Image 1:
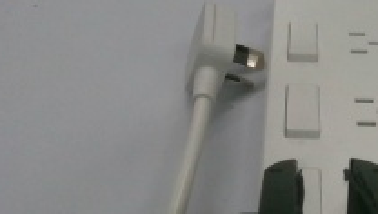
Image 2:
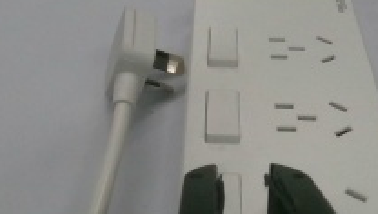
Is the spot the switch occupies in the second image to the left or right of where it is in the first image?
Left
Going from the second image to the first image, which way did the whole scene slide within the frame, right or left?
Right
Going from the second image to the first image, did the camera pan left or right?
Left
